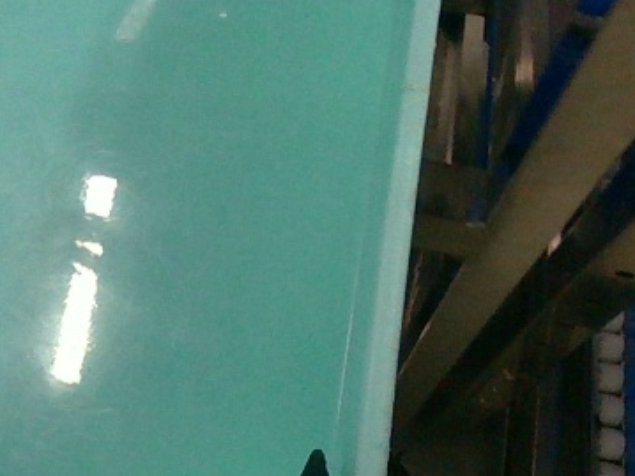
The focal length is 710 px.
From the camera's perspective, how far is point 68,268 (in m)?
0.202

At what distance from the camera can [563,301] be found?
494mm

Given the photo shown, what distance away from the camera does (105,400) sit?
0.187 meters

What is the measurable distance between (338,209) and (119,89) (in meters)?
0.079

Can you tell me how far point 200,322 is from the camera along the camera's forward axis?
0.195m

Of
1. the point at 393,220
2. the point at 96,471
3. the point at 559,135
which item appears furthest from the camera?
the point at 559,135

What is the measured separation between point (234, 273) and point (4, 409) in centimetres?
7.3

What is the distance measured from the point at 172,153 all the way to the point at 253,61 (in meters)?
0.038

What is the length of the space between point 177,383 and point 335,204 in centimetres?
6.7

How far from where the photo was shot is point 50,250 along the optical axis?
20.5cm

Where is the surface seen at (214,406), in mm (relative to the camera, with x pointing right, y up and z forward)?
(-27, -45, 185)

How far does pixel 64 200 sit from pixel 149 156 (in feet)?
0.093

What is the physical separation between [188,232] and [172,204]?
0.010 meters

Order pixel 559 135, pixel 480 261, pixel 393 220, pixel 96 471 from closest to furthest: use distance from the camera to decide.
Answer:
pixel 393 220
pixel 96 471
pixel 559 135
pixel 480 261

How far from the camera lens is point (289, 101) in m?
0.218

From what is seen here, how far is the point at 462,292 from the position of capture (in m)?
0.448

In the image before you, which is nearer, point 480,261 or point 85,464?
point 85,464

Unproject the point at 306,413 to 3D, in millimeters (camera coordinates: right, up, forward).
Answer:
(-3, -46, 183)

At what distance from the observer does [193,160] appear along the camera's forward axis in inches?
8.39

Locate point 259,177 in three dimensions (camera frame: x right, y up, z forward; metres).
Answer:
(-0.017, 0.017, 0.210)

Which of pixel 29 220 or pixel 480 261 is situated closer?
pixel 29 220

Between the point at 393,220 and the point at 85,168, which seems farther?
the point at 85,168

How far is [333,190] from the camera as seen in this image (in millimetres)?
207
